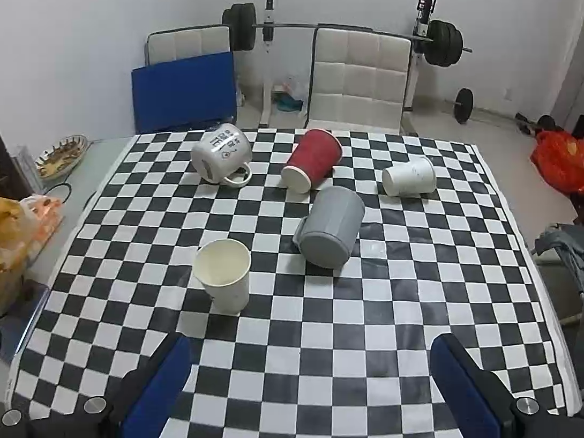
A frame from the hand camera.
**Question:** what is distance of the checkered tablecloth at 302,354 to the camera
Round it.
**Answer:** I'd estimate 0.40 m.

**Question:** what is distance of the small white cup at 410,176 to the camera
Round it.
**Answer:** I'd estimate 0.57 m.

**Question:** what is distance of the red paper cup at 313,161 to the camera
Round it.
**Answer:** I'd estimate 0.56 m.

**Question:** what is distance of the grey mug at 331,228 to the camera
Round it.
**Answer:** I'd estimate 0.45 m.

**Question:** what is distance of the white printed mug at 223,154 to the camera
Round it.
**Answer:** I'd estimate 0.55 m.

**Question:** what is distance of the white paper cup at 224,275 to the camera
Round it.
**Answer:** I'd estimate 0.40 m.

